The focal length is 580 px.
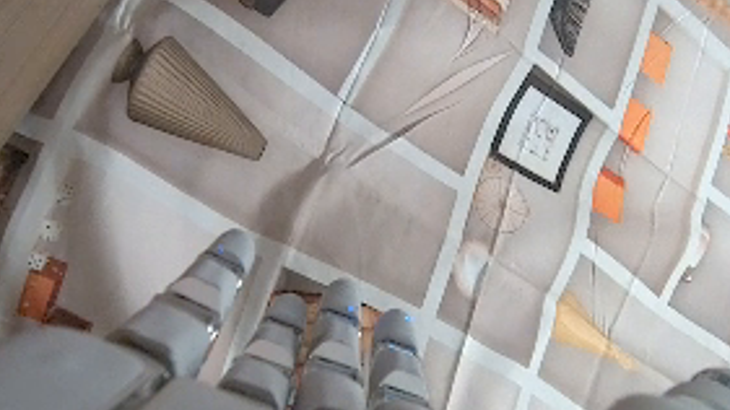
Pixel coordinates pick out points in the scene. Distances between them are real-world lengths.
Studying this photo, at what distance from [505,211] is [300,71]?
25.1cm

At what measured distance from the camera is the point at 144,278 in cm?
49.0

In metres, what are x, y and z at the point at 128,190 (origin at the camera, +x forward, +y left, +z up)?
(0.497, 0.196, 0.008)

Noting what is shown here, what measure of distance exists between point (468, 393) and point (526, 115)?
298 mm

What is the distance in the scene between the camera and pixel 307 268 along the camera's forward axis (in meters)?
0.54

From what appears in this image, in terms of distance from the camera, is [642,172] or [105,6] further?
[642,172]

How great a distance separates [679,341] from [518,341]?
0.26m

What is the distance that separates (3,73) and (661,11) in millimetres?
728

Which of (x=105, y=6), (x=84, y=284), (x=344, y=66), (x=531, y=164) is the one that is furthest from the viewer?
(x=531, y=164)

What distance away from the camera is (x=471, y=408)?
54.6cm

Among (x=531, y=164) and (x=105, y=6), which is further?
(x=531, y=164)

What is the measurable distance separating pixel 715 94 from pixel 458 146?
40.1cm

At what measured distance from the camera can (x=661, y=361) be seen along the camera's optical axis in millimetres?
676

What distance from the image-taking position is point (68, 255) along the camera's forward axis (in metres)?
0.47

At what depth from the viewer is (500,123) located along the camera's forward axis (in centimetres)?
65.2

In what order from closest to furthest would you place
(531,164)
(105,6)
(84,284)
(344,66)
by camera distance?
(84,284), (105,6), (344,66), (531,164)

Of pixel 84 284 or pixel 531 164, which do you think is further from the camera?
pixel 531 164

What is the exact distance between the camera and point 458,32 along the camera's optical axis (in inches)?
25.44

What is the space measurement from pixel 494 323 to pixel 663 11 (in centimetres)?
46.0

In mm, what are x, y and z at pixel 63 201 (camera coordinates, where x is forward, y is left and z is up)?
(477, 239, 0)

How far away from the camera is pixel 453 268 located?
57.5 cm

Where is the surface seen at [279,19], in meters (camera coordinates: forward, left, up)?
(0.573, 0.079, 0.157)

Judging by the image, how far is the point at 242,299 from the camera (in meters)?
0.52
